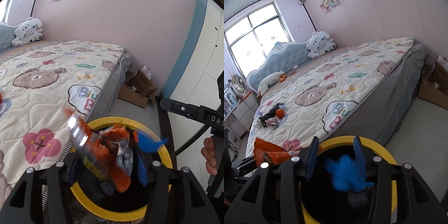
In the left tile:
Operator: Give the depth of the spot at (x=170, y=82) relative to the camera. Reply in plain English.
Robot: Seen from the camera, the spot at (x=170, y=82) lies at a depth of 129.6cm.
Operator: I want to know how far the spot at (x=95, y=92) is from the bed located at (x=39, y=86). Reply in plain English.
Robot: distance from the spot at (x=95, y=92) to the bed located at (x=39, y=86) is roughly 19.9cm
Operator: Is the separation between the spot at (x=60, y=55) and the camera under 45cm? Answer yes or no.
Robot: No
